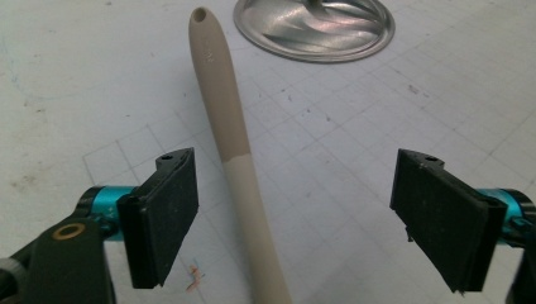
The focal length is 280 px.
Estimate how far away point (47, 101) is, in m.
0.182
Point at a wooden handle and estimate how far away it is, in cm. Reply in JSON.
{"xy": [263, 270], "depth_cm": 12.3}
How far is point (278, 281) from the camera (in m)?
0.121
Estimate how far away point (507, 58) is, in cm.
22.6
